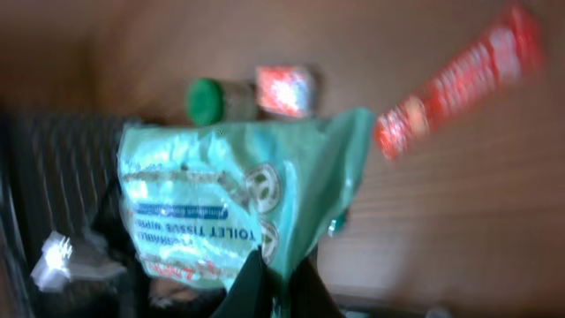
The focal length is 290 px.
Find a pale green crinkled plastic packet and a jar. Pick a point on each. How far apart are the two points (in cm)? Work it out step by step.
Pale green crinkled plastic packet: at (236, 186), depth ≈ 9.0 cm
Jar: at (221, 100), depth ≈ 38.8 cm
Gap across the image ≈ 10.9 cm
Depth gap = 38.8 − 9.0 = 29.8 cm
Distance = √(gap across the image² + depth gap²) = √(10.9² + 29.8²) = 31.7 cm
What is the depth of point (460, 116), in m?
0.277
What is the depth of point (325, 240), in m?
0.388
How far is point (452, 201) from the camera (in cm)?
28.7
